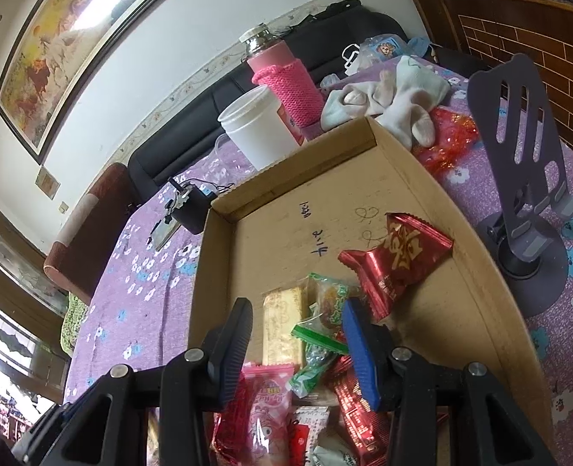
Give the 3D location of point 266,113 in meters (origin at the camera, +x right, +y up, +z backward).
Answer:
(-0.026, 0.148, -0.299)

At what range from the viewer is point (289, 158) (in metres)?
0.266

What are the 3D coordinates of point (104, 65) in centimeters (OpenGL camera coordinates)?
(-124.3, 112.2, -115.6)

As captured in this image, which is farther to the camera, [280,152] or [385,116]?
[280,152]

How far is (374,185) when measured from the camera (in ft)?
0.735

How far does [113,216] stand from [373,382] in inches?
71.51

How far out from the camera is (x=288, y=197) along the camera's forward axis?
284 millimetres

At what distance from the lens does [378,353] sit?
0.077 meters

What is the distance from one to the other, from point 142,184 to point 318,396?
1760 millimetres

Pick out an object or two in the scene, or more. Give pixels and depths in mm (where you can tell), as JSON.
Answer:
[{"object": "pink packet", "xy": [264, 422], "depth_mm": 124}, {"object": "red wrapper", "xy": [449, 137], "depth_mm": 197}, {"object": "red packet", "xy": [398, 260], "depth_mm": 143}, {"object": "grey phone stand", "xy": [521, 188]}, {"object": "gold bar", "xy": [283, 328], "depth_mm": 176}, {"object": "shallow cardboard box", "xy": [389, 171], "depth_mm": 225}]

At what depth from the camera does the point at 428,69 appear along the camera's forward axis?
8.97 inches

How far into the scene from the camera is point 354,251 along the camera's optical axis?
0.160 metres

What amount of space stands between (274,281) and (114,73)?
1883mm

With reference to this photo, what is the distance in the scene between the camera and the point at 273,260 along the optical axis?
0.240 m

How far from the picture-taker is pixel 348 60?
1036 millimetres

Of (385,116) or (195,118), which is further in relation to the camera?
(195,118)

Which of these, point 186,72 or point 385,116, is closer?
point 385,116

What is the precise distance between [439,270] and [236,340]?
5.20 inches
